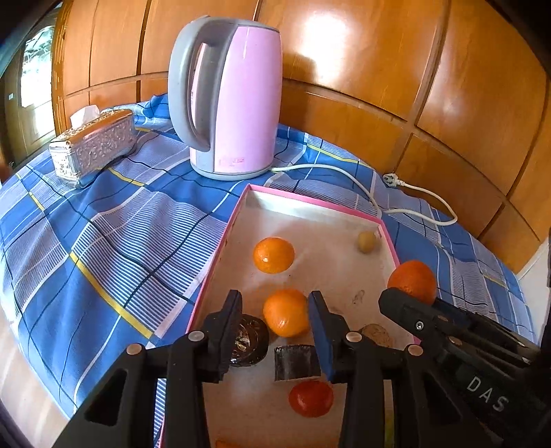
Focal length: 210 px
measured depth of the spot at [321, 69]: 32.8 centimetres
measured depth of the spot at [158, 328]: 13.9 centimetres
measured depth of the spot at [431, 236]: 33.3 centimetres
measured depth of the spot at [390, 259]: 22.3 centimetres
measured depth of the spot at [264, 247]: 18.6 centimetres
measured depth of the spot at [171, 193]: 26.5 centimetres
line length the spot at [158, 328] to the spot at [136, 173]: 28.2 centimetres
